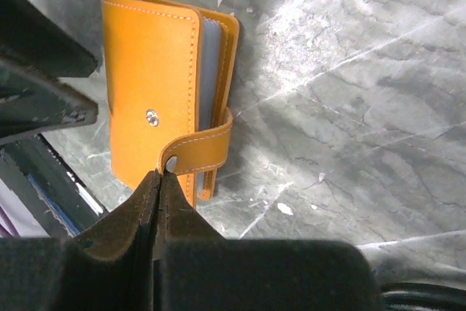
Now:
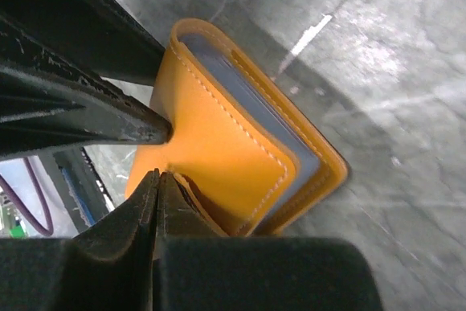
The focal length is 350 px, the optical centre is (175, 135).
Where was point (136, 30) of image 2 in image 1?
moved
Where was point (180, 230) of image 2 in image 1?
on the gripper
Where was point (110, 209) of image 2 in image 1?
[84, 195]
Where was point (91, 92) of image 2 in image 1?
moved
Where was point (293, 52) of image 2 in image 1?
out of view
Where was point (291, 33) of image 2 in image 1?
out of view
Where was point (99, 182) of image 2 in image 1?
[69, 173]
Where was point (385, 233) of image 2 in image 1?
[314, 102]
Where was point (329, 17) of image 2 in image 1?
out of view
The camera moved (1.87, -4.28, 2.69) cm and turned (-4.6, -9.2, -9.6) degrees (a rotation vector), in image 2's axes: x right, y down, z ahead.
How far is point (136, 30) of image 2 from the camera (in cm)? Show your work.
Same point in image 1: it moved, so can't triangulate
Depth ≈ 13.4 cm
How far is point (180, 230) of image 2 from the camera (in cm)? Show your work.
Same point in image 1: it moves with the camera, so can't triangulate
Depth ≈ 8.3 cm
